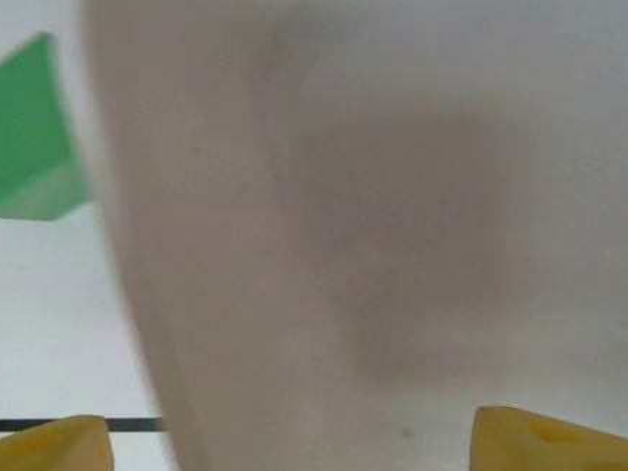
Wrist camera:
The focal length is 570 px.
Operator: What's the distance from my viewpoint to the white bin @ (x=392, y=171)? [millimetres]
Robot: Approximately 147 millimeters.
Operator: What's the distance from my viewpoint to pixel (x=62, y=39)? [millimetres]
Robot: Approximately 165 millimeters.
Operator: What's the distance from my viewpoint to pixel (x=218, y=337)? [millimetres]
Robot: Approximately 154 millimeters.
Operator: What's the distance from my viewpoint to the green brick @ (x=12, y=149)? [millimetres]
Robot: Approximately 132 millimeters.
